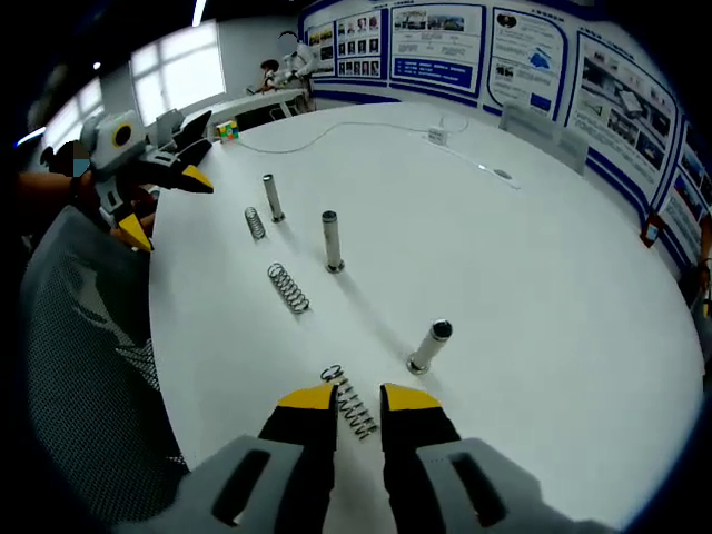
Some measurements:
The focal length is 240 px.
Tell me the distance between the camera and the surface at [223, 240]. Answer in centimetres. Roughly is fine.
24
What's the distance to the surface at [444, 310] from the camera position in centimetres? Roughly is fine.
18
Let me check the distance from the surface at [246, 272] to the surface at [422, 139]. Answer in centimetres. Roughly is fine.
48
